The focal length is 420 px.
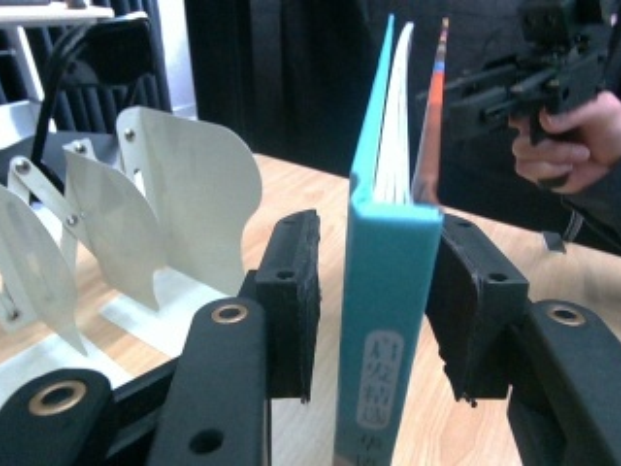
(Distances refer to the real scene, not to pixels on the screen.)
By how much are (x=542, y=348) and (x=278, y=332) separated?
0.141 feet

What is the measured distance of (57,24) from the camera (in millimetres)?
1330

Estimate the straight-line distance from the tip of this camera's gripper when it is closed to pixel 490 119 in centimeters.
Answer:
21.1

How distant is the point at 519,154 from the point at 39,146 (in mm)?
951

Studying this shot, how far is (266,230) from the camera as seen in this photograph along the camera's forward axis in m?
0.53

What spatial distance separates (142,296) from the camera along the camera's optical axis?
1.230 ft

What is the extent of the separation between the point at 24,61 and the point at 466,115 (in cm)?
187.3

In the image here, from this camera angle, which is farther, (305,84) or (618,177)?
(305,84)

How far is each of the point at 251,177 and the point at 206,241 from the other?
0.10 m

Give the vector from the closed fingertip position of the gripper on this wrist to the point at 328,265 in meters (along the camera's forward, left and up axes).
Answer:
(0.357, -0.005, -0.028)

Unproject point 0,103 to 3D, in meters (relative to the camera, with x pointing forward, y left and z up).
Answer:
(1.811, 1.282, 0.536)

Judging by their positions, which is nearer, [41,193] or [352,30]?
[41,193]

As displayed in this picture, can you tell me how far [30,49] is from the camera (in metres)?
1.68

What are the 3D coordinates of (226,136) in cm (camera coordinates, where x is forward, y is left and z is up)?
(33.3, 6.5, 7.5)

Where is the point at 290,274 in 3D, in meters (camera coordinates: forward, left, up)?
(0.076, 0.004, -0.008)

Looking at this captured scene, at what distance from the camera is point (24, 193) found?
12.73 inches

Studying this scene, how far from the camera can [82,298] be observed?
1.375 ft

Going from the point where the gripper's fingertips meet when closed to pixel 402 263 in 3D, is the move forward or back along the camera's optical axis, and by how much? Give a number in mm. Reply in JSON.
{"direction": "back", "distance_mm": 47}

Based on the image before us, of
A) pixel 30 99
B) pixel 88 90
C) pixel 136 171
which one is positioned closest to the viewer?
pixel 136 171

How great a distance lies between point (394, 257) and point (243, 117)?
160.9 centimetres

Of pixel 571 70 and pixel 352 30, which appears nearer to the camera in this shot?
pixel 571 70

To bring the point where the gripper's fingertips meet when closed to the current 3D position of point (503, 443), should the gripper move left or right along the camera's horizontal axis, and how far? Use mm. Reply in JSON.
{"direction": "right", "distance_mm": 119}

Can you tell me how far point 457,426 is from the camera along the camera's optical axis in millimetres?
301

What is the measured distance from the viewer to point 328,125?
157.6 centimetres

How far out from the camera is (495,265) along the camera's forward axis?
7.6 cm

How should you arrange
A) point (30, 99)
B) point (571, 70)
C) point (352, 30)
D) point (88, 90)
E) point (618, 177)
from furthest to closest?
point (88, 90), point (30, 99), point (352, 30), point (618, 177), point (571, 70)

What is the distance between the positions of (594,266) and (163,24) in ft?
7.83
